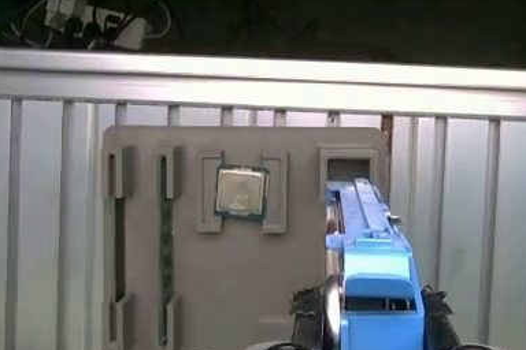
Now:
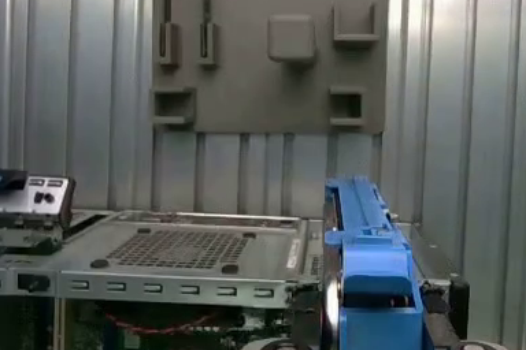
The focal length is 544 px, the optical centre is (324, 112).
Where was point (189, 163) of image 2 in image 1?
out of view
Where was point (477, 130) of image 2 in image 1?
out of view
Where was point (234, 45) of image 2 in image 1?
[202, 316]
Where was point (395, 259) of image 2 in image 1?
moved
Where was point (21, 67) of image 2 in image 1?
out of view
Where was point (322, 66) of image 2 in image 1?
hidden
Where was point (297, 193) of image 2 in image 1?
out of view
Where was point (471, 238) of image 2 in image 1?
out of view
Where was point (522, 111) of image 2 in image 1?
out of view
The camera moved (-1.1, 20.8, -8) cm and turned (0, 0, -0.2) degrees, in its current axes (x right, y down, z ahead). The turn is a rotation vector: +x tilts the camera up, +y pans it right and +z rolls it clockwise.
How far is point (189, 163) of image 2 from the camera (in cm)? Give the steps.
Same point in image 1: out of view, so can't triangulate
Depth by eye ≈ 48.7 cm
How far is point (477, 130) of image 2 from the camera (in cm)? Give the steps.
Same point in image 1: out of view, so can't triangulate
Depth by eye ≈ 48.4 cm
